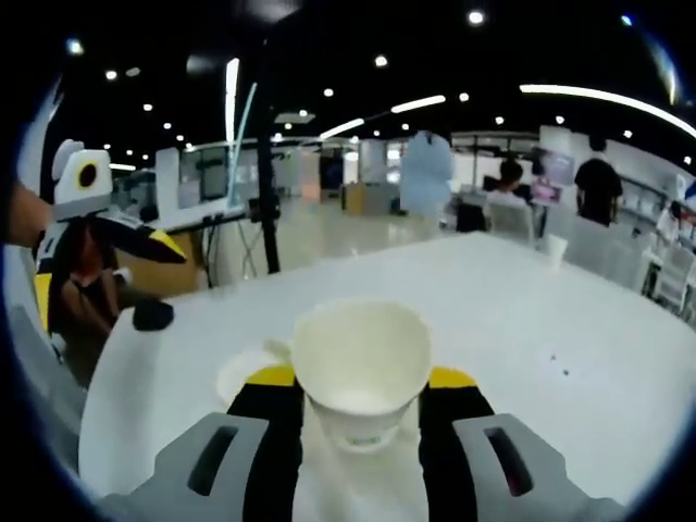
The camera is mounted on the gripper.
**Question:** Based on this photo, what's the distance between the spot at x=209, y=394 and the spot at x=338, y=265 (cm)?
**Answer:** Estimated: 44.8 cm.

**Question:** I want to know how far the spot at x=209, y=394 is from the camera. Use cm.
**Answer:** It's roughly 20.5 cm from the lens.

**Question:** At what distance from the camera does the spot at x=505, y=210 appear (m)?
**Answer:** It's roughly 1.917 m from the lens.

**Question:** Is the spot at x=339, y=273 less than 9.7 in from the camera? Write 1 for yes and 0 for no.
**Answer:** 0

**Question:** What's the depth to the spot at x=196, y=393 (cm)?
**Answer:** About 20.1 cm from the camera.

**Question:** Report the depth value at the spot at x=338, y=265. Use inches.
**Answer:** Depth: 23.8 in.

